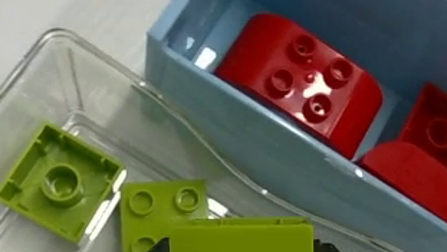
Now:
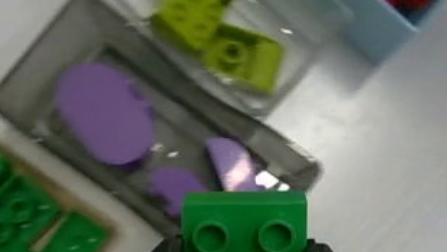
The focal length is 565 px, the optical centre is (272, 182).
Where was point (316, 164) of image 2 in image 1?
out of view
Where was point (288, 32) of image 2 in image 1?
out of view
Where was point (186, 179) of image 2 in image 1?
out of view
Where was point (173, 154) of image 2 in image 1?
out of view
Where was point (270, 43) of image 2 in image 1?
out of view
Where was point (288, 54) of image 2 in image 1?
out of view
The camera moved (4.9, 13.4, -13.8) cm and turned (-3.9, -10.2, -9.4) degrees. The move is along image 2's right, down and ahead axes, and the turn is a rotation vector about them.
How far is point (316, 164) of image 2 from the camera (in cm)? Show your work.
Match in image 1: out of view, so can't triangulate
Depth by eye ≈ 36.2 cm
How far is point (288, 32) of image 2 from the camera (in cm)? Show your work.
Match in image 1: out of view, so can't triangulate
Depth by eye ≈ 36.6 cm
